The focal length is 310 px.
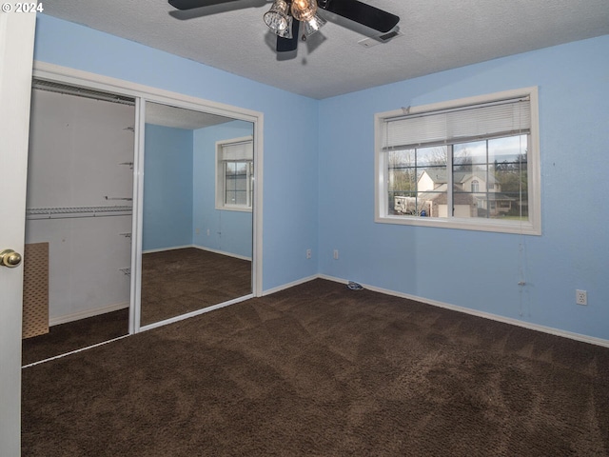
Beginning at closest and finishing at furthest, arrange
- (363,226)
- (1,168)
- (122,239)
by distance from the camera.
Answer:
1. (1,168)
2. (122,239)
3. (363,226)

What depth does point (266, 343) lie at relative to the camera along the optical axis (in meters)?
2.50

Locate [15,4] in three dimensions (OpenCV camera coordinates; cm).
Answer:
(-98, -76, 104)

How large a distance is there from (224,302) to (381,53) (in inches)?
115

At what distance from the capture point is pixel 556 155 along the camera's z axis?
2619 millimetres

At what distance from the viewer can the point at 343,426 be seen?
161 centimetres

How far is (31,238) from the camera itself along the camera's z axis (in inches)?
108

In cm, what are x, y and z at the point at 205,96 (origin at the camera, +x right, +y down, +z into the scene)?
(-98, -130, 302)

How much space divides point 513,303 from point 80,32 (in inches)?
168

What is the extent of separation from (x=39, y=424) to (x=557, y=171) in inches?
157

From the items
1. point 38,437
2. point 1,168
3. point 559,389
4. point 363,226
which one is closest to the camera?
point 1,168

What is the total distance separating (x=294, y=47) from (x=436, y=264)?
2.55 m

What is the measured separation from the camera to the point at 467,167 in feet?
10.7

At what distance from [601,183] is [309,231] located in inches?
117

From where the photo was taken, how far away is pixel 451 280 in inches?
127

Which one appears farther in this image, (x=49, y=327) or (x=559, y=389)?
(x=49, y=327)

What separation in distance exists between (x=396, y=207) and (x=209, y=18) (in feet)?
8.98

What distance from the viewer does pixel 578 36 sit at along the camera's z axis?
95.0 inches

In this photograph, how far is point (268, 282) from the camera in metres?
3.73

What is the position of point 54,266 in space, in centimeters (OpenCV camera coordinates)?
(-234, 35, 287)

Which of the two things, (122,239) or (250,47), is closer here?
(250,47)

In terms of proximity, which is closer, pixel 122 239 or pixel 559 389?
pixel 559 389

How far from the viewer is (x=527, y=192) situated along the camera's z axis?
2.88m
